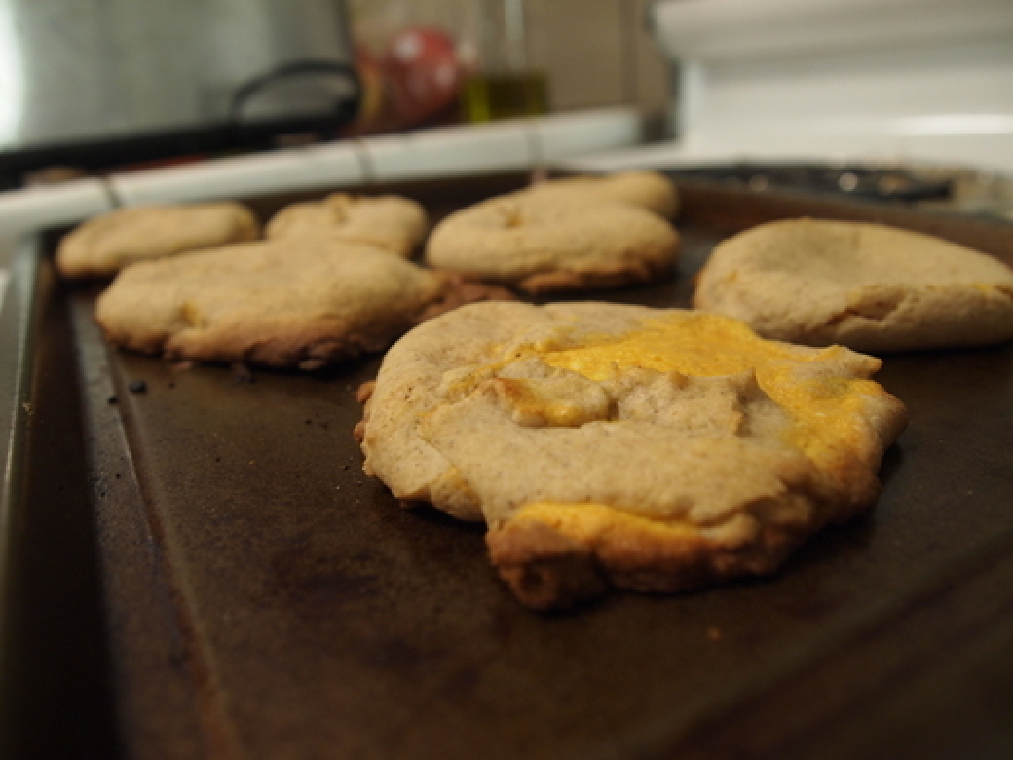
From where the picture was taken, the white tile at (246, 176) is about 0.639m away.
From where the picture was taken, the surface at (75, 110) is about 0.715m away.
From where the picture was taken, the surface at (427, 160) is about 0.702m away.
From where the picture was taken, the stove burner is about 0.573m away.
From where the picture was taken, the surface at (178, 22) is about 0.746m away.
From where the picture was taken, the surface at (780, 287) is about 0.403m away.
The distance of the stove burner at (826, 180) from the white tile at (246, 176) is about 0.304m.
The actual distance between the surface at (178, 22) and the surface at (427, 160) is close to 0.192m.
